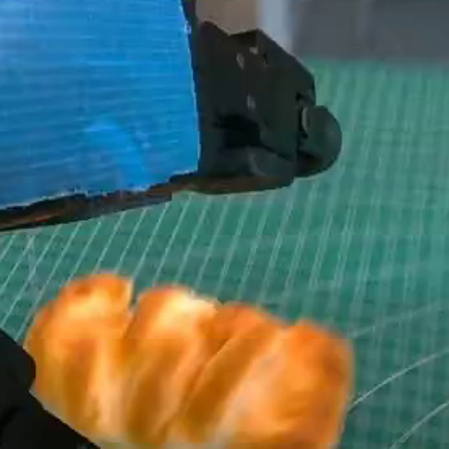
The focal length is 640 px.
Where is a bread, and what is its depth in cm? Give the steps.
Location: (195, 388)
Edges: (27, 340), (340, 427)
Span in the image = sqrt((340 - 27)^2 + (427 - 340)^2) = 325 px
Real span: about 10.6 cm
Depth = focal length * real span / span in the image = 640 * 10.6 / 325 = 20.9 cm
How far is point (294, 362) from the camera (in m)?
0.196
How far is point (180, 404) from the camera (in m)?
0.192
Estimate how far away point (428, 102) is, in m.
0.324
